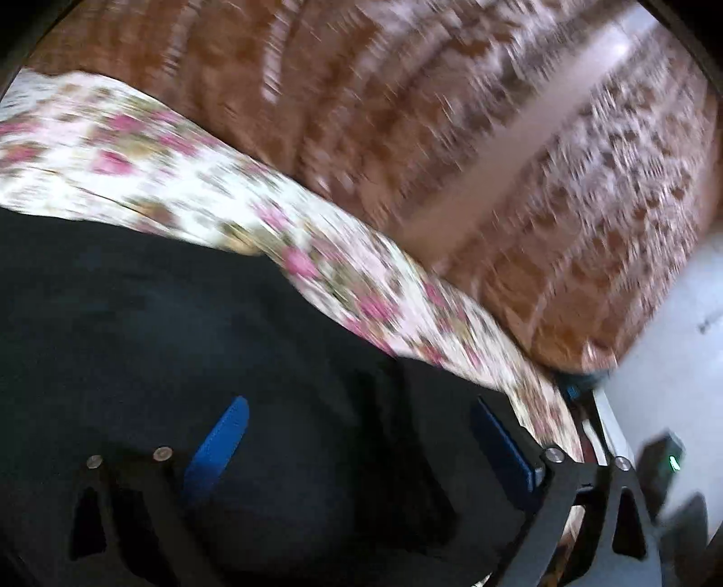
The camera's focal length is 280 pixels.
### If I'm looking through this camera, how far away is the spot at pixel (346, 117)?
37.8 cm

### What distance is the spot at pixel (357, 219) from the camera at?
49.1 cm

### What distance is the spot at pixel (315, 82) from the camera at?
31.8 cm

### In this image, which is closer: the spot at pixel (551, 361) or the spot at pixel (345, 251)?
the spot at pixel (345, 251)

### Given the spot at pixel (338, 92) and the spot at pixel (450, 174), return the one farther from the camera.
the spot at pixel (450, 174)

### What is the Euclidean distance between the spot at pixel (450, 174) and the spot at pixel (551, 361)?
63.3 cm

